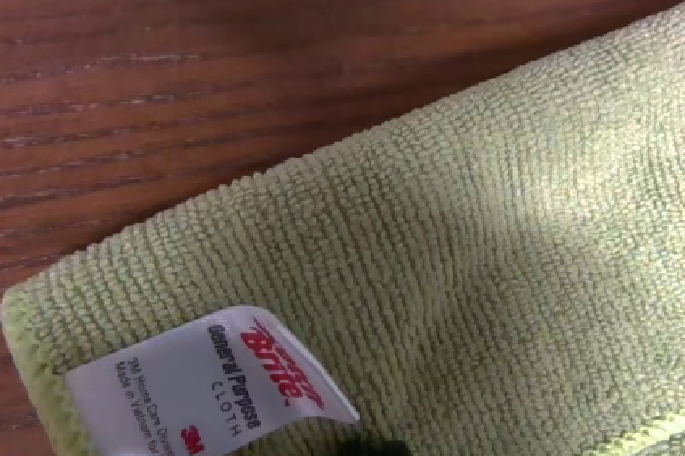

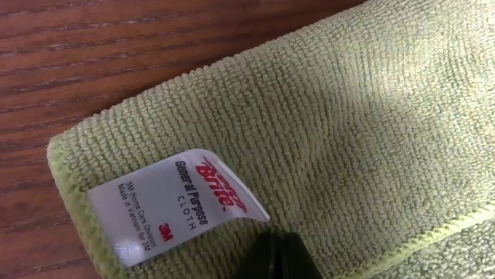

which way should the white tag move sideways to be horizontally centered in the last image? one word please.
right
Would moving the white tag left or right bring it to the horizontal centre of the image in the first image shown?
right
